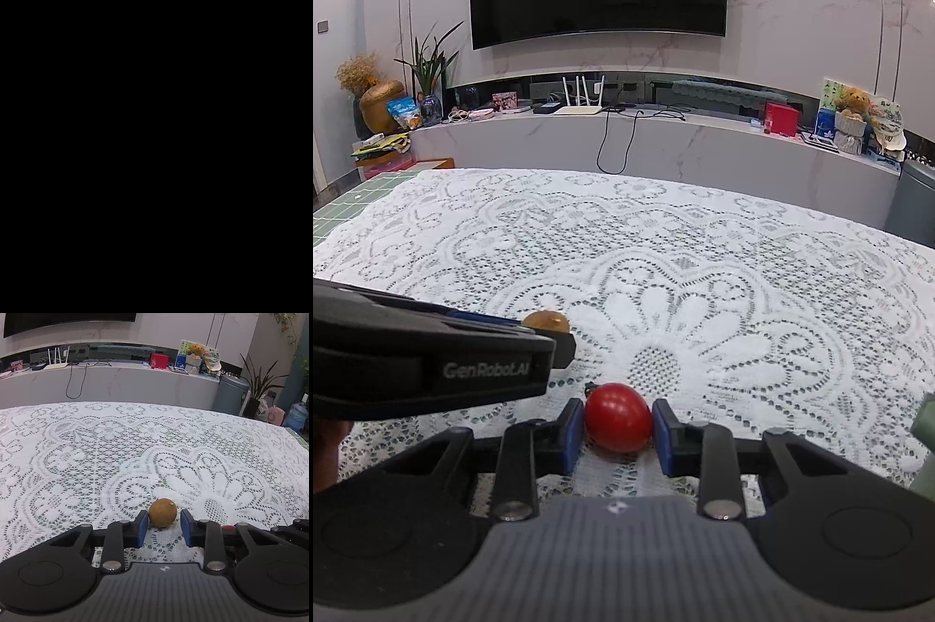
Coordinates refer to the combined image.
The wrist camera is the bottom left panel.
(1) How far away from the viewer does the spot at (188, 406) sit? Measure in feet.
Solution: Roughly 4.9 feet.
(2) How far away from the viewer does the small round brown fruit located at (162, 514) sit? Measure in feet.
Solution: Roughly 0.5 feet.
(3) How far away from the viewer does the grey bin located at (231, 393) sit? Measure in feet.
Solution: Roughly 4.1 feet.
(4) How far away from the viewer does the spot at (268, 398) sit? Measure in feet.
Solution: Roughly 6.0 feet.
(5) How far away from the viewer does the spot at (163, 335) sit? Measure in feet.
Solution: Roughly 4.1 feet.
